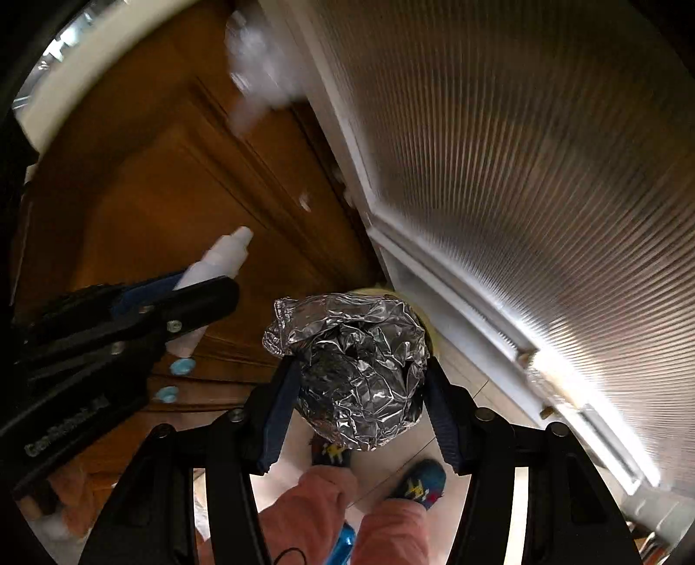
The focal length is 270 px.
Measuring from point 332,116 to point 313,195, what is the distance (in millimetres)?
165

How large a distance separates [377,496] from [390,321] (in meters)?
0.653

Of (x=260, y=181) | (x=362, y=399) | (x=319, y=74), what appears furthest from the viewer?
(x=260, y=181)

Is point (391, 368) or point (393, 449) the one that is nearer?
point (391, 368)

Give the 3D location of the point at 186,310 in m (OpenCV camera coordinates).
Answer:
(-0.065, 0.005, 0.087)

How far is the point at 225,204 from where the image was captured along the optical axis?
26.7 centimetres

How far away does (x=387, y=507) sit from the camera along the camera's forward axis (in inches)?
16.89

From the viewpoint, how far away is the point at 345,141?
0.221m

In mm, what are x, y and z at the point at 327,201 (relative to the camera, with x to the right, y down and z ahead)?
(-44, -144, 380)

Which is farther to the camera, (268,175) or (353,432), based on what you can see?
(268,175)

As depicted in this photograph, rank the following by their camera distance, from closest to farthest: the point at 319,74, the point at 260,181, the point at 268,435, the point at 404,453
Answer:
the point at 268,435
the point at 319,74
the point at 260,181
the point at 404,453

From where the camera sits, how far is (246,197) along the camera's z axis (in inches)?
11.06

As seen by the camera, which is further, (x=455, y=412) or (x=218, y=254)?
(x=218, y=254)

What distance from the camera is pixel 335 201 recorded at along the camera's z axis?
390mm

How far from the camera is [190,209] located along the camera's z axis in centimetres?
23.7

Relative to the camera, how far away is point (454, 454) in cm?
6.6

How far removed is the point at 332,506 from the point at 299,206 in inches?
20.40

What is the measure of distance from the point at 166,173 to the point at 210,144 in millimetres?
51

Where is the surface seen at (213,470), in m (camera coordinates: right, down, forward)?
(-0.036, 0.043, 0.050)

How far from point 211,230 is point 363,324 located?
10.25 inches

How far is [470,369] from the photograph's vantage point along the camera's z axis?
1.931 ft

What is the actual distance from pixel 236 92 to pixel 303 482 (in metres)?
0.621

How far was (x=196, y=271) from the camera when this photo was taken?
10.2cm
